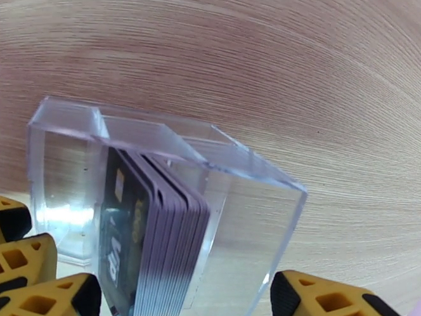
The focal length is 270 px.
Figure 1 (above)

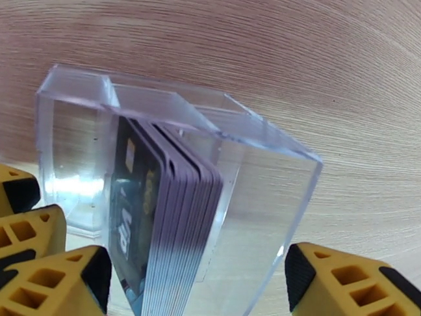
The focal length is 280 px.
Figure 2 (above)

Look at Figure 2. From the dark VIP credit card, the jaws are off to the right as seen in the photo.
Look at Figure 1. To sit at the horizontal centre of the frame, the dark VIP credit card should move right.
